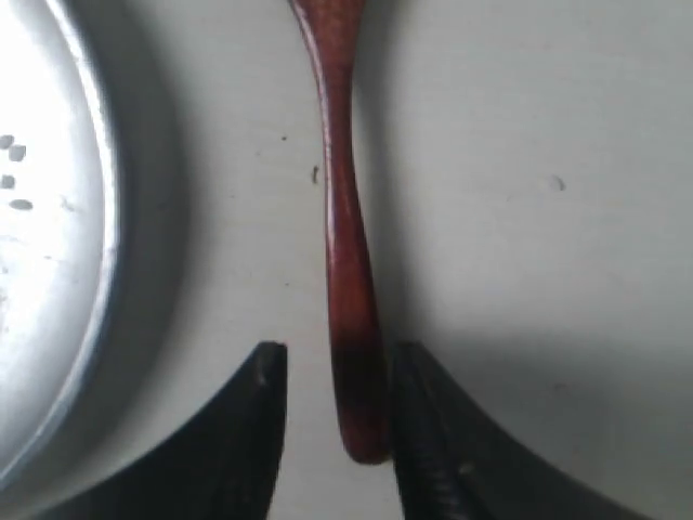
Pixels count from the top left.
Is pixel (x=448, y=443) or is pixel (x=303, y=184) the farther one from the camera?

pixel (x=303, y=184)

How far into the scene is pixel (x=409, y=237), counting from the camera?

14.6 centimeters

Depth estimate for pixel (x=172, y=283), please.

14.9 centimeters

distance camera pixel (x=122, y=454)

15.3 centimeters

